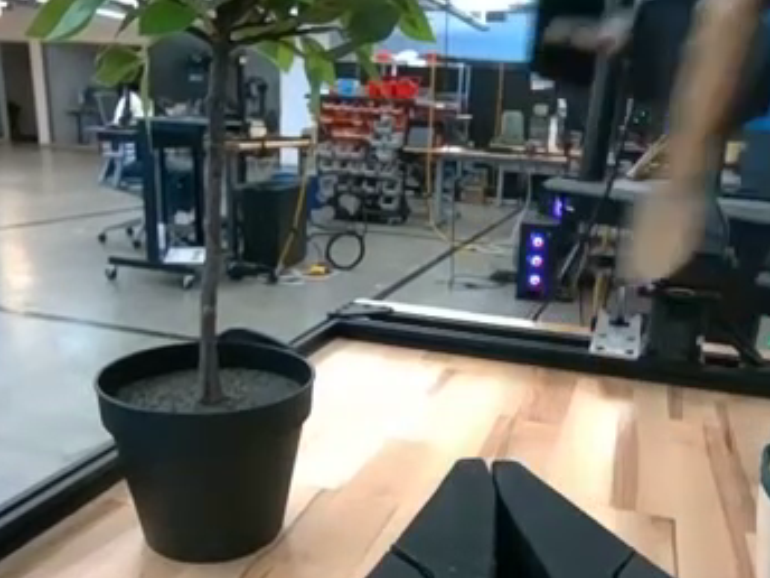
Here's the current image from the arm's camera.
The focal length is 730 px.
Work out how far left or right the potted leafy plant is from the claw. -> Estimate: 0.122 m to the left.
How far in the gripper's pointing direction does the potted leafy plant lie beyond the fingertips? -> The potted leafy plant is 0.256 m ahead.
